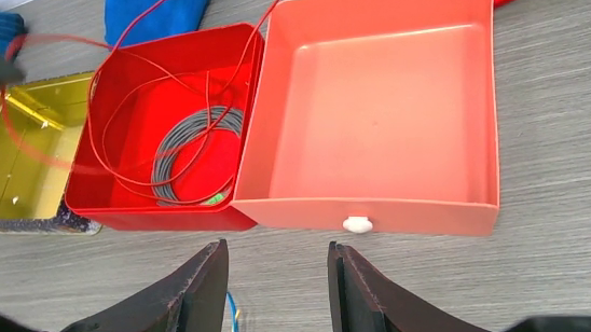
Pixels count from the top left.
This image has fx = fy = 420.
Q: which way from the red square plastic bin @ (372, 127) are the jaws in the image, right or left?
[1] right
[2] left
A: 2
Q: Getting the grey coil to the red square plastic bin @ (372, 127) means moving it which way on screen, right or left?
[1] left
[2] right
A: 2
